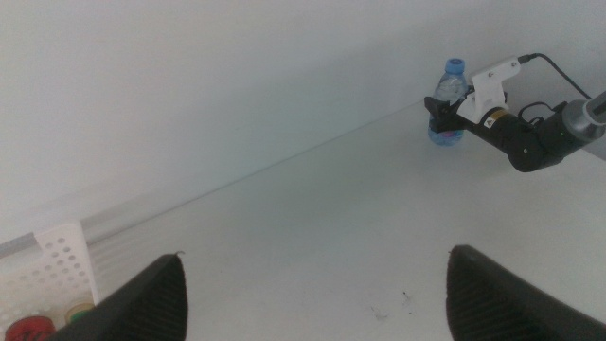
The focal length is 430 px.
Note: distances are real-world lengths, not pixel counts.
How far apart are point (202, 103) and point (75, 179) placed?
8.66 inches

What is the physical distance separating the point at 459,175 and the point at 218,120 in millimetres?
419

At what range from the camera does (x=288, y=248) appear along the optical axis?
0.659 metres

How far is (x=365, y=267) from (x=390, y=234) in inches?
2.88

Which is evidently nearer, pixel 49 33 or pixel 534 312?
pixel 534 312

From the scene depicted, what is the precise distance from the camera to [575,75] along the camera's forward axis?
0.901 metres

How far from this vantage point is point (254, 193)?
76.2 cm

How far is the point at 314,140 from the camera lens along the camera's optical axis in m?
0.870

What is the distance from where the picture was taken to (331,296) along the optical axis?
23.10 inches

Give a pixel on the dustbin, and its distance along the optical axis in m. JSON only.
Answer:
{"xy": [57, 256], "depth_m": 0.552}

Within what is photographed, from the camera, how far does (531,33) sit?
0.941 m

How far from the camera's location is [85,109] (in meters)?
0.598

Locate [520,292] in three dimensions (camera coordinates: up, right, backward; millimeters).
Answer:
(-25, 45, -89)

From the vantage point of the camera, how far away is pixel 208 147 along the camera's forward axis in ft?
2.435

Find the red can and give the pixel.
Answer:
(27, 329)

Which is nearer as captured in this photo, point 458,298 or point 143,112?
point 458,298

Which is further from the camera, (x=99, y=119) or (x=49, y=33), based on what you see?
(x=99, y=119)

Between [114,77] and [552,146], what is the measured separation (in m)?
0.599

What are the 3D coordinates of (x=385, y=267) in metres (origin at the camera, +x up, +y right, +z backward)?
(-0.139, 0.118, -0.613)
